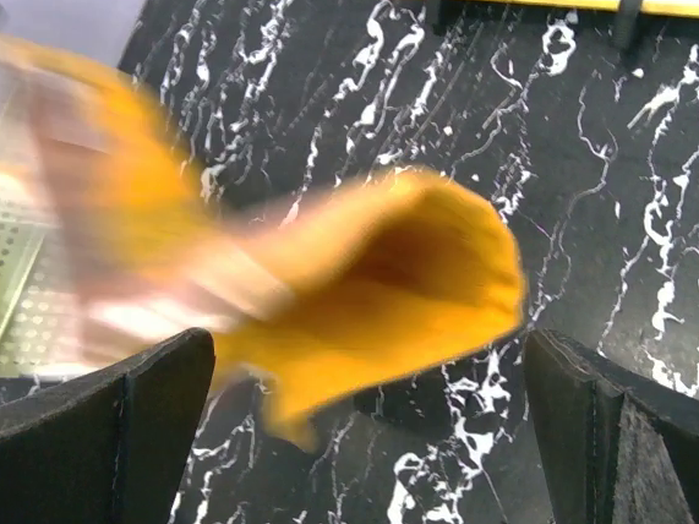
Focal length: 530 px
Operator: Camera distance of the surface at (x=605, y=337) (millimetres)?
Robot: Roughly 305 mm from the viewpoint.
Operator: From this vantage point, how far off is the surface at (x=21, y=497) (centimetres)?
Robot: Roughly 7.4 cm.
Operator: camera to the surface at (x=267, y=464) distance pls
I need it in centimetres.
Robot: Looks like 41.7 cm.
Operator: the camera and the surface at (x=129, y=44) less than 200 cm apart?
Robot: yes
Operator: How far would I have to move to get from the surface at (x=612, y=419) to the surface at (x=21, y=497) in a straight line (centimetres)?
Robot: Estimated: 9.1 cm.
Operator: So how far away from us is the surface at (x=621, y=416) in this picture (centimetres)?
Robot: It's roughly 8.5 cm from the lens.
